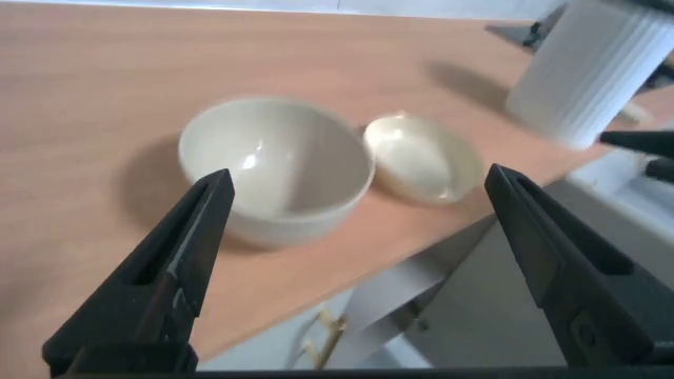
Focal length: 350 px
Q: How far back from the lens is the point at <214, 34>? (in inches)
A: About 22.6 inches
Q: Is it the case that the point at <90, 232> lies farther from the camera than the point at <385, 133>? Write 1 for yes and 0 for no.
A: 0
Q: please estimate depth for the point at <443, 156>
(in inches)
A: About 17.2 inches
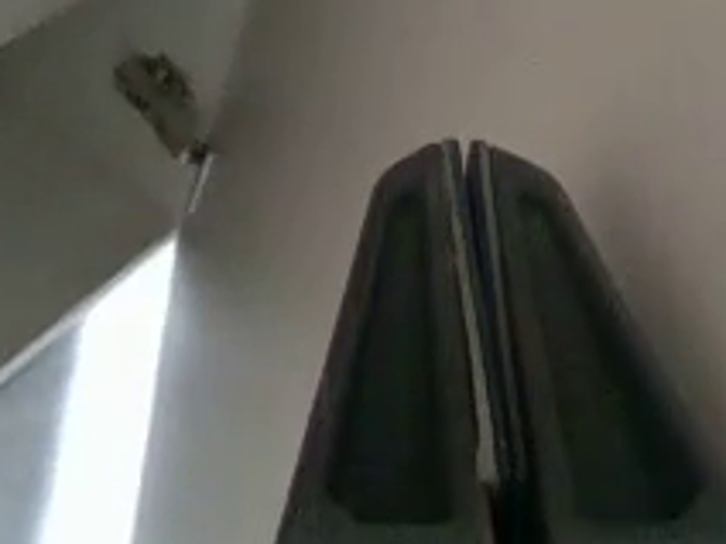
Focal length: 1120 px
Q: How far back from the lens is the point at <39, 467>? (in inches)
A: About 28.0 inches
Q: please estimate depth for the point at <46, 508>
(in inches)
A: About 27.6 inches
